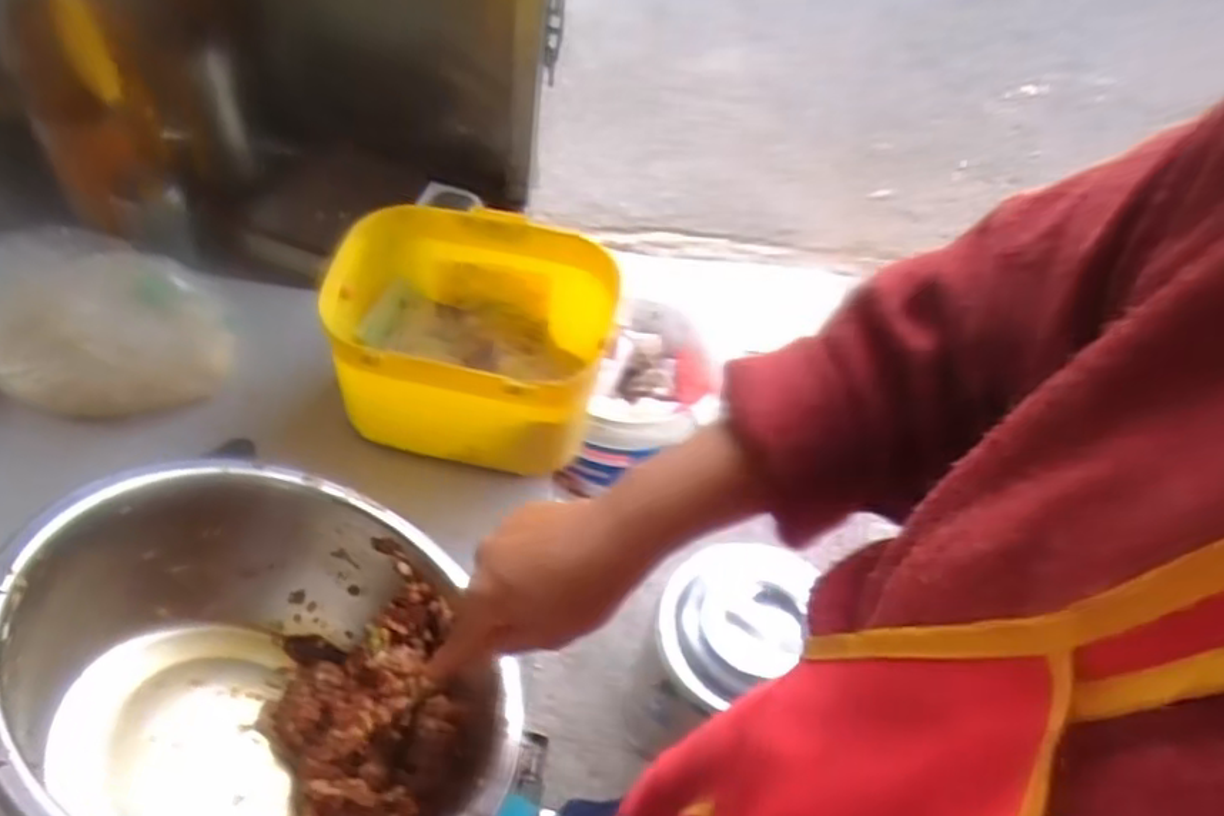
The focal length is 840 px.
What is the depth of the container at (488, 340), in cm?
66.7
